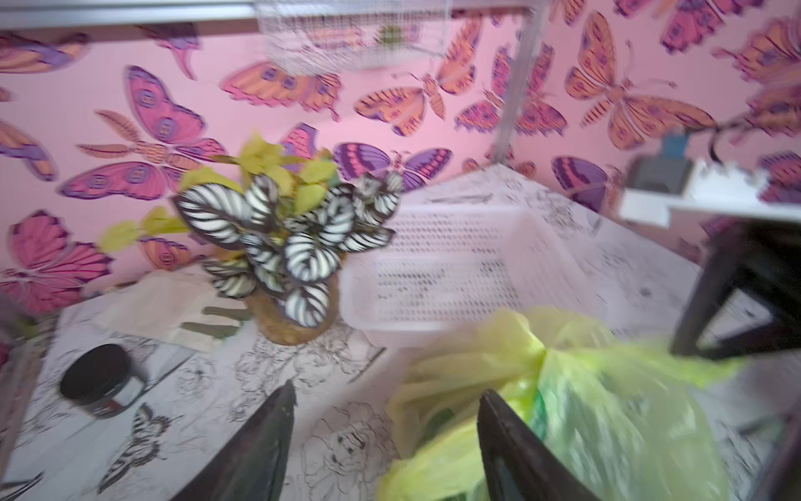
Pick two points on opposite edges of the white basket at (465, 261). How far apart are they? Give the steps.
Real size ~ 36.1 cm
Edge pixels: (341, 287), (566, 248)
Size in the image = sqrt((566 - 341)**2 + (287 - 248)**2) = 228 px
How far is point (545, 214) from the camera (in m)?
0.70
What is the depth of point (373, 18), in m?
0.55
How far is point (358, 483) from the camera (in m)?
0.32
